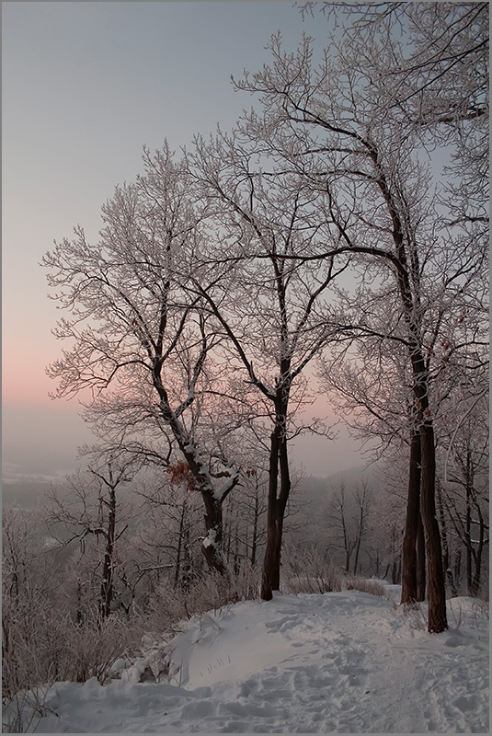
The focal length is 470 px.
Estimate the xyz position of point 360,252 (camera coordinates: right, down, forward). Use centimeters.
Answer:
(140, -142, 573)

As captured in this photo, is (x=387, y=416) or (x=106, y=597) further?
(x=106, y=597)

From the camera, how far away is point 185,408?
10.3 meters

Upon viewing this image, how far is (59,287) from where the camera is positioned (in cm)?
962

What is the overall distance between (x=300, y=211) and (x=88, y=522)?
46.4 feet

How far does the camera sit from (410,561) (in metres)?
6.97

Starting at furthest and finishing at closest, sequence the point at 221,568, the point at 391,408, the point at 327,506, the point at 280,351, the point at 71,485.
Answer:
the point at 327,506, the point at 71,485, the point at 221,568, the point at 391,408, the point at 280,351

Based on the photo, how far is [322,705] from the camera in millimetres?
3463

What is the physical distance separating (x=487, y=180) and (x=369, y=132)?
1.38 m

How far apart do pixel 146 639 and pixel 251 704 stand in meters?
4.05

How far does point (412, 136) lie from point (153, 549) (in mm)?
24564

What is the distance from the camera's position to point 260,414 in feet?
28.7

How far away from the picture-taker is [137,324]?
9.67m

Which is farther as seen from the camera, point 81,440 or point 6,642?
point 81,440

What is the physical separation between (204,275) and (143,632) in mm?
5355

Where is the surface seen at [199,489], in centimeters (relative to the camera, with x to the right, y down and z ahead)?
(-98, 254, 974)

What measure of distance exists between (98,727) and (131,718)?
0.21 metres

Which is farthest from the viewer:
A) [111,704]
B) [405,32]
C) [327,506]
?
[327,506]

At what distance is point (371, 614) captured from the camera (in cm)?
638

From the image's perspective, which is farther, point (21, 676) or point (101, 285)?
point (101, 285)

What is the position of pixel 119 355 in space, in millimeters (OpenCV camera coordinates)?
(-2736, -268, 10070)

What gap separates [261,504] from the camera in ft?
74.9

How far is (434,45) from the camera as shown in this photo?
3852mm
